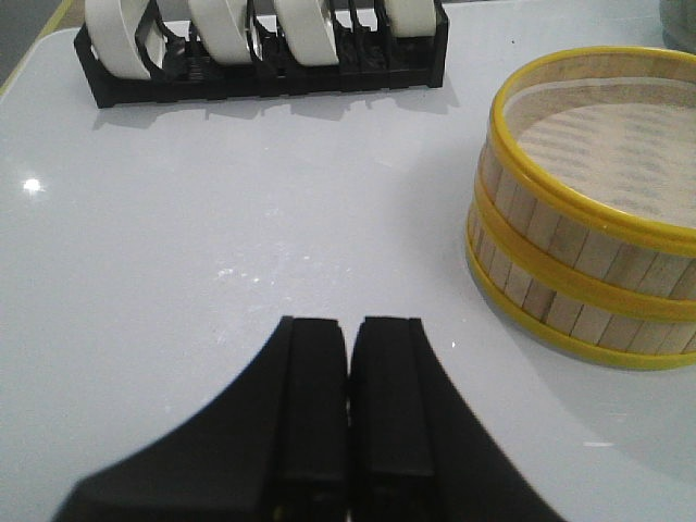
**Question:** Identify whichever of the spot at (359, 473) and the spot at (113, 333) lies farther from the camera.
**Answer:** It's the spot at (113, 333).

**Question:** How far into the scene is the spot at (662, 371), counting from the camera? Measure in inches. No need to be exact.
**Answer:** It's roughly 14 in from the lens.

**Question:** Could you tell me how far apart the spot at (90, 231) and the spot at (315, 179) really are? Measure in inches. No need to be exact.
**Answer:** Roughly 8 in in a straight line.

